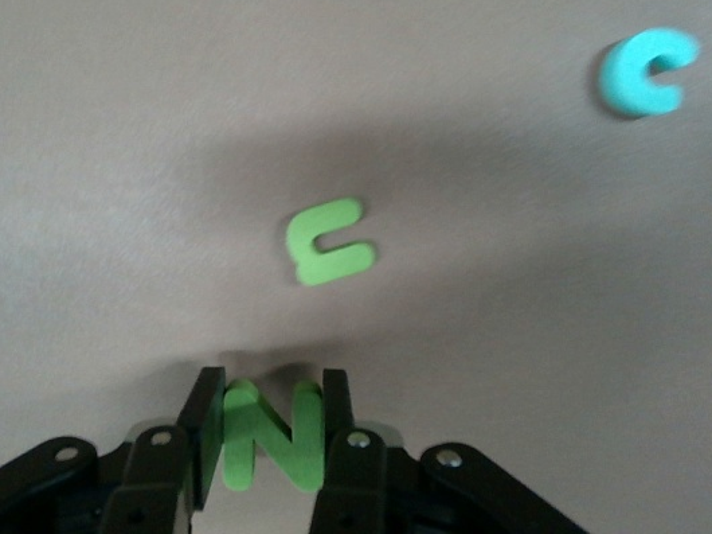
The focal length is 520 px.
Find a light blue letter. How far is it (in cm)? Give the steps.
Location: (642, 74)
Opposite edges: (629, 115), (660, 29)
Size in pixels = sqrt((660 - 629)**2 + (115 - 29)**2) = 91 px
Physical size ~ 2.6 cm
Depth = focal length * physical size / size in pixels = 520 * 2.6 / 91 = 14.9 cm
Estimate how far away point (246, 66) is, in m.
0.162
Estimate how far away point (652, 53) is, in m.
0.153
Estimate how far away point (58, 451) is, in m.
0.108
